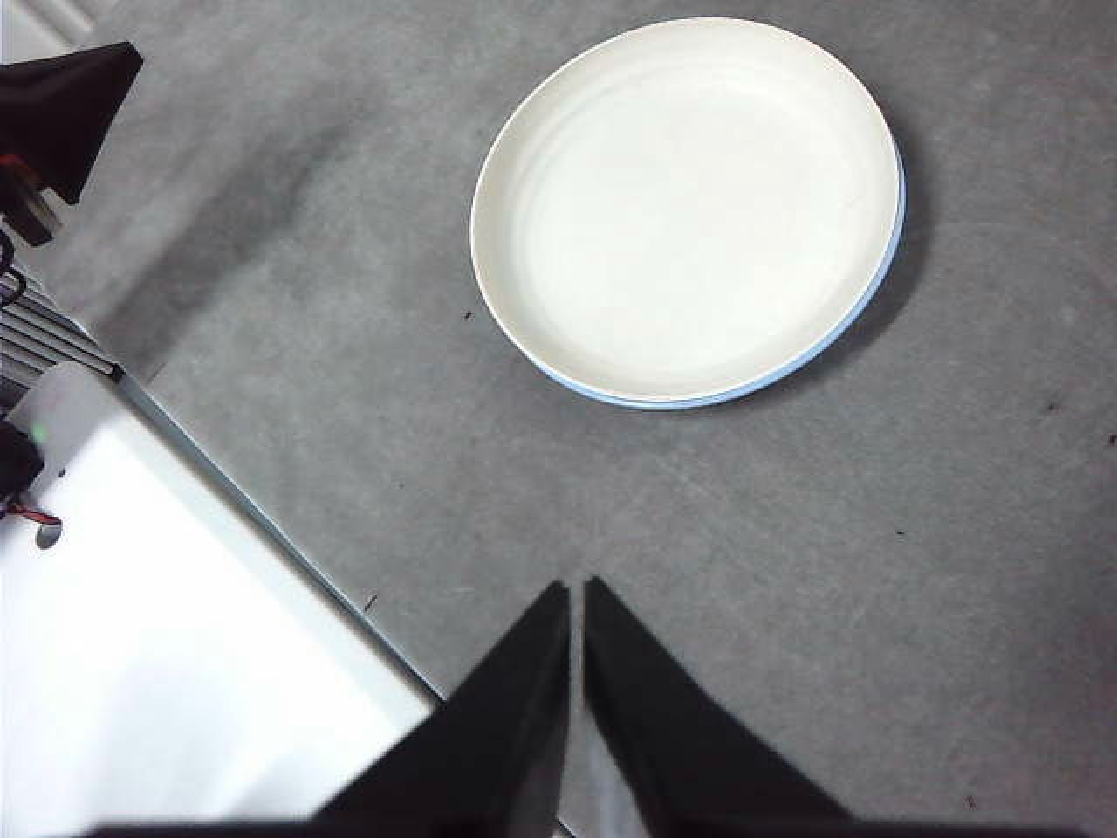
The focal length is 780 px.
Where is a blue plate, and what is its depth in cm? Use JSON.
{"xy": [836, 332], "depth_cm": 33.4}
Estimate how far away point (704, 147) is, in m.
0.408
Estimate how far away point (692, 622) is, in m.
0.333
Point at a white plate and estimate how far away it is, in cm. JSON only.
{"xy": [688, 201], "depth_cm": 40.2}
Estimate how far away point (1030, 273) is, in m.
0.337
